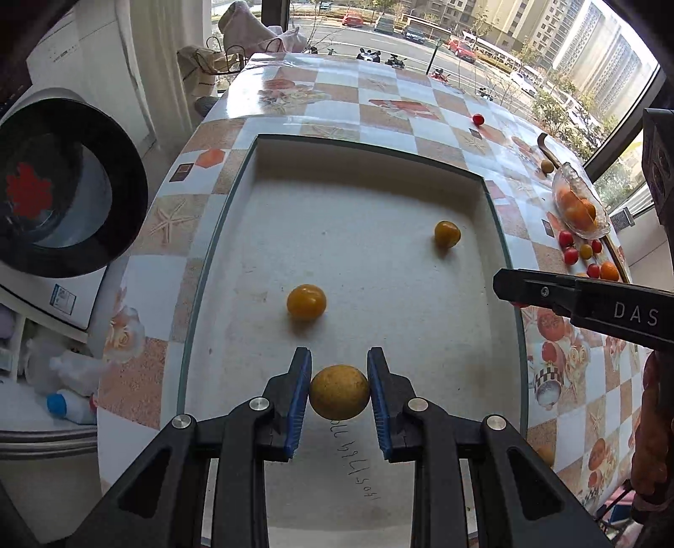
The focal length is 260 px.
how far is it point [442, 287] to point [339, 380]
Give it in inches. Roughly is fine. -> It comes to 5 inches.
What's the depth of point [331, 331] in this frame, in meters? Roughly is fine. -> 0.16 meters.
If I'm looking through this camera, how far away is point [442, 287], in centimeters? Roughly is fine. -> Roughly 19 centimeters.
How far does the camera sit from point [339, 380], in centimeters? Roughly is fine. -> 10 centimeters, roughly.
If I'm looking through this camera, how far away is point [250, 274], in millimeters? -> That's 172 millimeters.
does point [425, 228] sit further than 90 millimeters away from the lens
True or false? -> true
